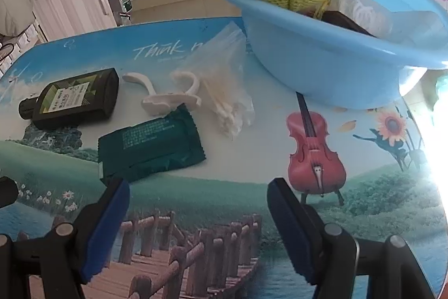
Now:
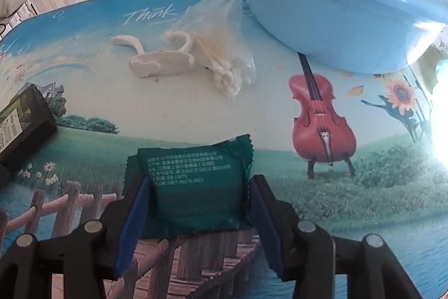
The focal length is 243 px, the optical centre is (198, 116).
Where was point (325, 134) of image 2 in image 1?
[317, 169]
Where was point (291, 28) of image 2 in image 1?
[289, 70]
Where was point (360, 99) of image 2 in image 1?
[352, 133]
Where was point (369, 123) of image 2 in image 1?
[359, 156]
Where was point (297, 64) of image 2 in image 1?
[295, 103]
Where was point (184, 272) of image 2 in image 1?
[191, 289]
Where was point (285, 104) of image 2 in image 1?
[283, 140]
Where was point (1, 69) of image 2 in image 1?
[15, 95]
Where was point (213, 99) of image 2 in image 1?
[218, 137]
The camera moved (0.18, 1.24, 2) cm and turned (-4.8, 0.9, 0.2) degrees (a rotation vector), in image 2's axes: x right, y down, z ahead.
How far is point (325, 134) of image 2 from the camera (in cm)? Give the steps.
Match in image 1: (317, 169)
Lens distortion: too large to triangulate
Estimated depth ≈ 14.2 cm
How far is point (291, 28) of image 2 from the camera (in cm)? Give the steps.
Match in image 1: (289, 70)
Lens distortion: too large to triangulate
Estimated depth ≈ 16.1 cm
